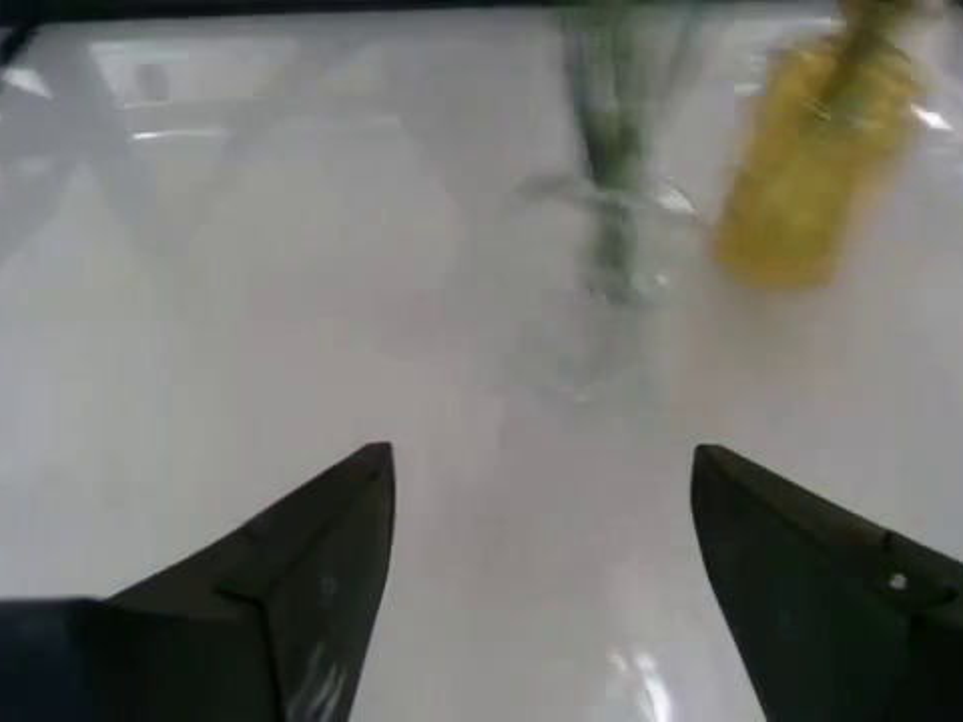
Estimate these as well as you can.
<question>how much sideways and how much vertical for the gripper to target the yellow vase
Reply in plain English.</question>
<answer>13.5 cm to the right and 4.5 cm up in the gripper's own frame.</answer>
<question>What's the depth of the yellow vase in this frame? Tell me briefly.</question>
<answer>That's 27.7 cm.</answer>
